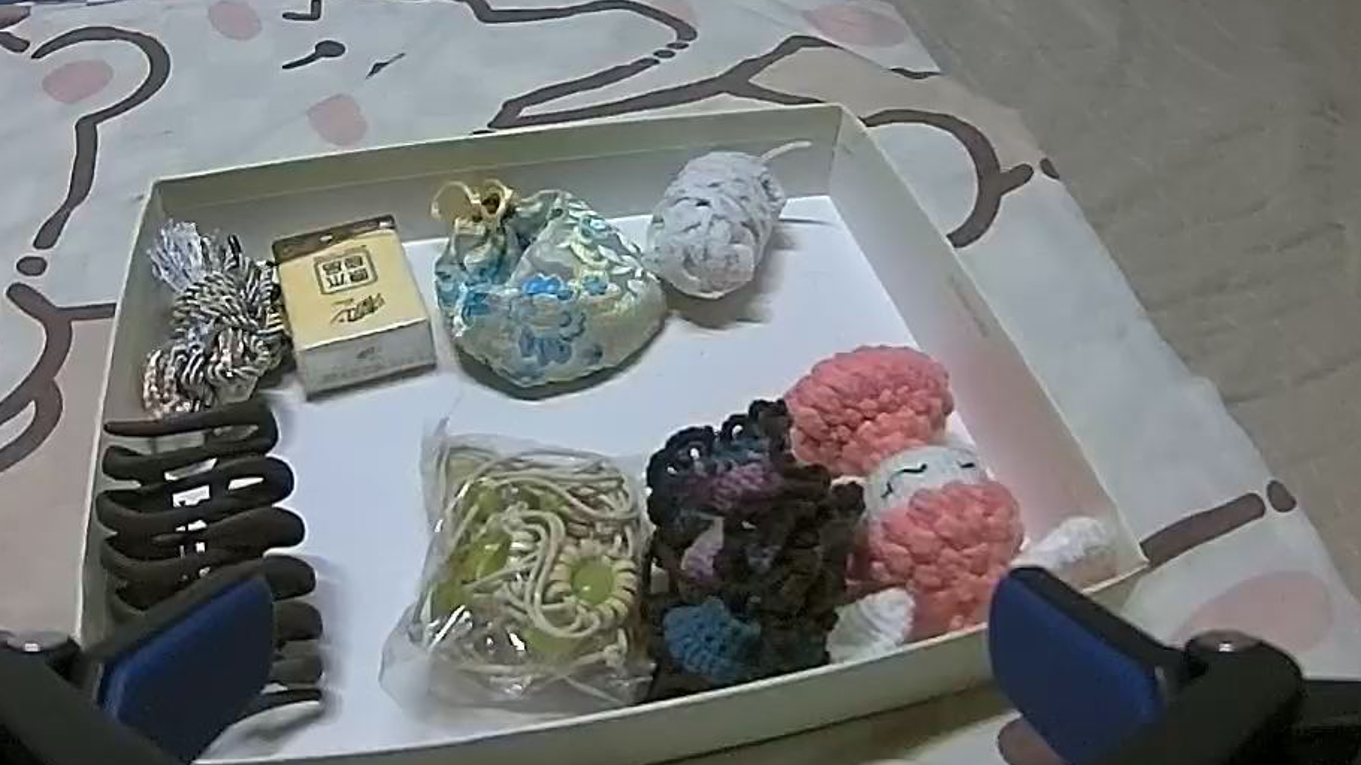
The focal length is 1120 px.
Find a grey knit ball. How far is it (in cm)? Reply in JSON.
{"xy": [714, 221], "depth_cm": 44.3}
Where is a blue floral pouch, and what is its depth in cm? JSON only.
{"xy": [543, 311], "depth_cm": 41.6}
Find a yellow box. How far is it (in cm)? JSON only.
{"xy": [348, 304], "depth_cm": 42.0}
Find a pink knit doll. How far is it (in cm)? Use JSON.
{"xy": [916, 490], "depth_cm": 33.0}
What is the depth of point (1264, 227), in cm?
55.8
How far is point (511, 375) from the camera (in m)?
0.417
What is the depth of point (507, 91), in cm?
58.7
